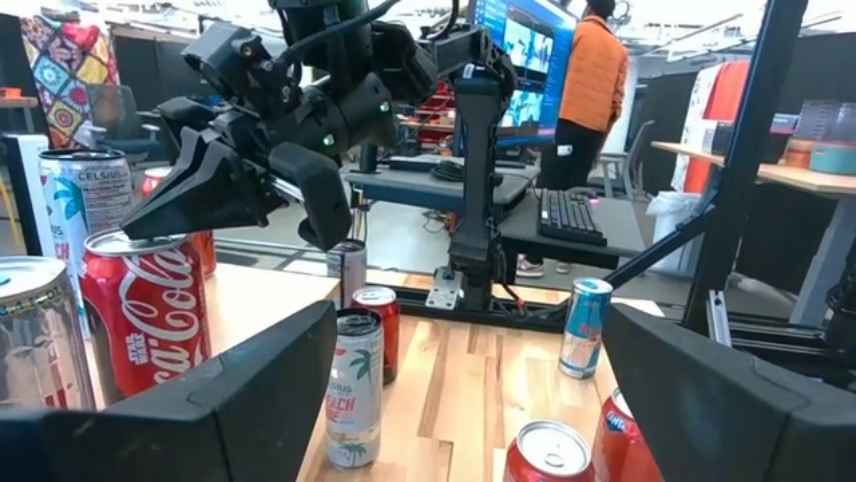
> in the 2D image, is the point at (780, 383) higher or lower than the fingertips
lower
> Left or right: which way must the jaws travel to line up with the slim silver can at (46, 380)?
left
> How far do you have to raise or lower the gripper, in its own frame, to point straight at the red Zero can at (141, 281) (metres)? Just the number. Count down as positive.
0.045
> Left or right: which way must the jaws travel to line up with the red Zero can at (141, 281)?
left
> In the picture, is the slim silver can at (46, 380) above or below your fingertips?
below
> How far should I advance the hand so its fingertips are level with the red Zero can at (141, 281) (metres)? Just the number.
0.119
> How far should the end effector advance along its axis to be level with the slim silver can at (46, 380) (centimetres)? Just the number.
5.0
